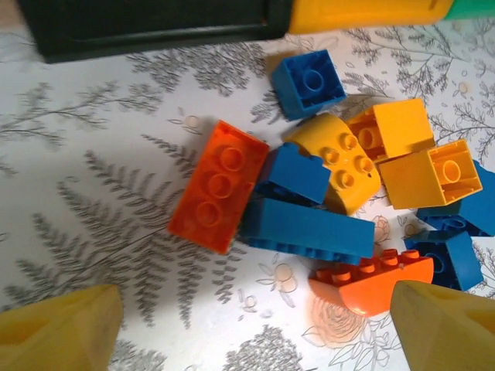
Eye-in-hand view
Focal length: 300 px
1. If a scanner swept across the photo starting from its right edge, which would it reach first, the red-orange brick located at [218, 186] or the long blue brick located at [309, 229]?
the long blue brick
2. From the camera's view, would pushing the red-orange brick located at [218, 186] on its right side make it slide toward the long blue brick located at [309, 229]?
no
